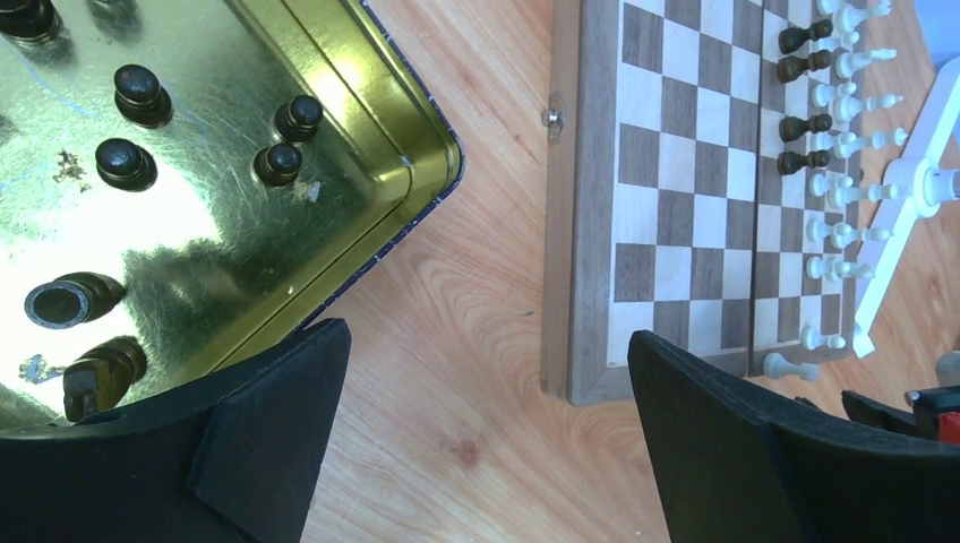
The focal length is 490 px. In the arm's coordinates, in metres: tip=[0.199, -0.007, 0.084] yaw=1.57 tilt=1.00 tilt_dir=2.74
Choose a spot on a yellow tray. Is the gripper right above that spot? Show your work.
Yellow tray: at (374, 102)
Spot straight below the gripper: (394, 317)
Gap right in the image ≈ -0.017 m
Gap up in the image ≈ 0.087 m
Image right, in the arm's axes = (cos(yaw), sin(yaw)) = (cos(1.57), sin(1.57)) = (0.001, 1.000)
Image up, in the arm's axes = (-sin(yaw), cos(yaw)) = (-1.000, 0.001)
Move = gap right · image right + gap up · image up = -0.017 · (0.001, 1.000) + 0.087 · (-1.000, 0.001) = (-0.087, -0.017) m
Target = tip + move = (0.199, -0.007) + (-0.087, -0.017) = (0.112, -0.024) m
Distance to move = √((-0.087)² + (-0.017)²) = 0.089 m
Lined up (within 0.02 m)? 0.089 ≥ 0.02, so no
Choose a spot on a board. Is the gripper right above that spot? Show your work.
Board: at (589, 226)
Spot straight below the gripper: (394, 317)
Gap right in the image ≈ 0.089 m
Gap up in the image ≈ 0.045 m
Image right, in the arm's axes = (cos(yaw), sin(yaw)) = (cos(1.57), sin(1.57)) = (0.001, 1.000)
Image up, in the arm's axes = (-sin(yaw), cos(yaw)) = (-1.000, 0.001)
Move = gap right · image right + gap up · image up = 0.089 · (0.001, 1.000) + 0.045 · (-1.000, 0.001) = (-0.045, 0.089) m
Target = tip + move = (0.199, -0.007) + (-0.045, 0.089) = (0.154, 0.082) m
Distance to move = √((-0.045)² + 0.089²) = 0.100 m
Lined up (within 0.02 m)? 0.100 ≥ 0.02, so no
